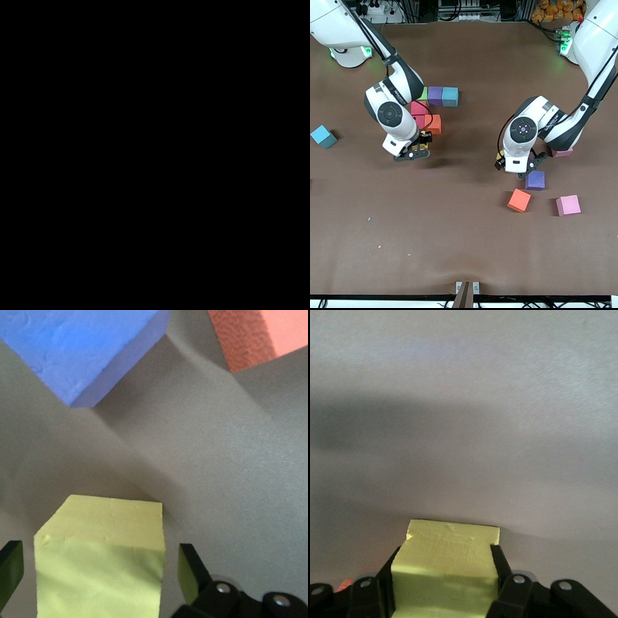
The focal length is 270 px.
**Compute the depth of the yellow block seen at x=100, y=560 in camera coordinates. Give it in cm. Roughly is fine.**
13

